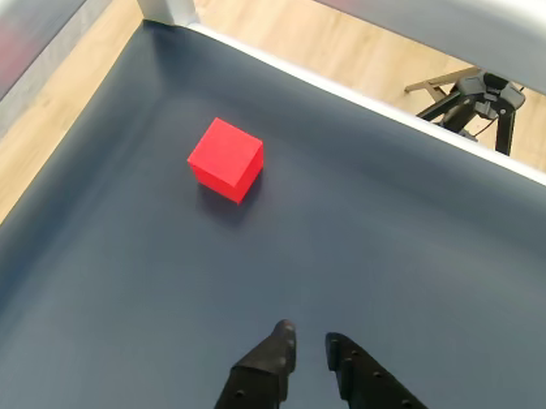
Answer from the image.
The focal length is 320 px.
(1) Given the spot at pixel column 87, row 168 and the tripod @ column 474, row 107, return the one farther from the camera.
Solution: It's the tripod @ column 474, row 107.
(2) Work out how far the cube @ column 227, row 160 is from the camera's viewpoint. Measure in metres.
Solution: Close to 0.179 metres.
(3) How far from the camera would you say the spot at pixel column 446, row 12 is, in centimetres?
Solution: The depth is 14.1 centimetres.
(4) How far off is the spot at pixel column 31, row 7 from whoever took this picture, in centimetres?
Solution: It's 14.2 centimetres away.
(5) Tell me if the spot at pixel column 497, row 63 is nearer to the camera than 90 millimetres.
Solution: no
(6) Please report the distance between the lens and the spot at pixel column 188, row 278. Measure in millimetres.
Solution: Estimated at 181 millimetres.
